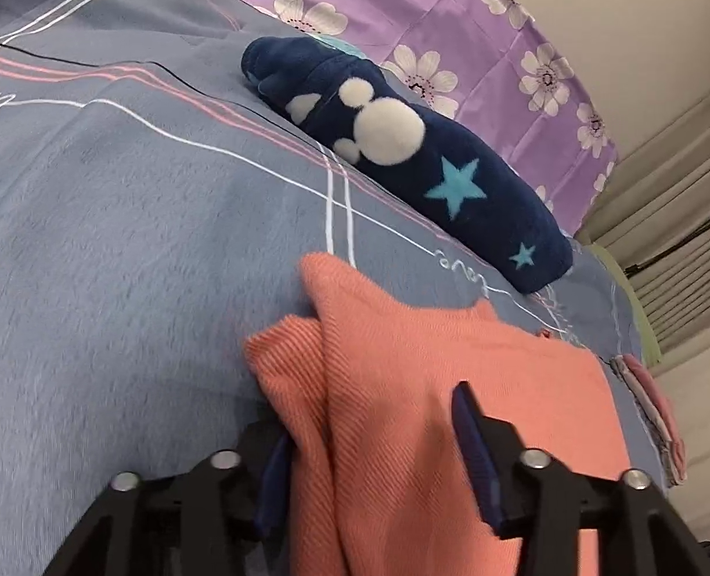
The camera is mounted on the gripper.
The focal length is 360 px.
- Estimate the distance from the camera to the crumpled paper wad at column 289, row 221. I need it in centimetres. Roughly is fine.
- Crumpled paper wad not visible.
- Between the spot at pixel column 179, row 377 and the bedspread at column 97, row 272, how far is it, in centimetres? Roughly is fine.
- 4 cm.
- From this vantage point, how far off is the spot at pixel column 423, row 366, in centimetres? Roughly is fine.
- 13 cm.
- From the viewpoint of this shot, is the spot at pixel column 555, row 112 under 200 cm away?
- Yes.
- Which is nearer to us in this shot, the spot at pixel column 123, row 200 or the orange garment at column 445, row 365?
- The spot at pixel column 123, row 200.
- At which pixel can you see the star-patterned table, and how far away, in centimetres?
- Not in frame.
